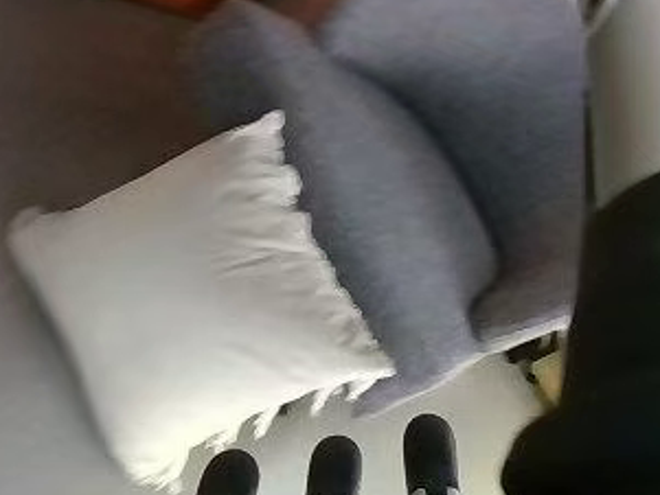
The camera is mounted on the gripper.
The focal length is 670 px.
**Question:** Quick one: depth of the surface at [338, 139]?
A) 0.992 m
B) 0.455 m
**Answer:** A

**Question:** Can you tell how far the surface at [487, 331] is from the camera?
A) 2.123 m
B) 1.025 m
**Answer:** B

**Question:** Could you estimate how far the surface at [435, 134] is from the camera?
A) 1.395 m
B) 2.141 m
**Answer:** A

**Question:** The surface at [468, 255] is how far from the camera?
A) 0.541 m
B) 0.116 m
C) 0.251 m
D) 1.167 m
**Answer:** D

**Question:** Report the point-to-point distance between the surface at [468, 255] and the surface at [415, 209].
A) 0.170 m
B) 0.078 m
**Answer:** A

**Question:** Let me know the depth of the surface at [415, 209].
A) 0.726 m
B) 1.059 m
C) 1.544 m
D) 0.498 m
**Answer:** B

**Question:** Distance of the surface at [487, 331] relative to the surface at [435, 134]?
A) 1.018 m
B) 3.909 m
C) 1.995 m
D) 0.520 m
**Answer:** D

**Question:** depth of the surface at [49, 79]
A) 1.857 m
B) 1.225 m
C) 0.809 m
D) 0.534 m
**Answer:** B

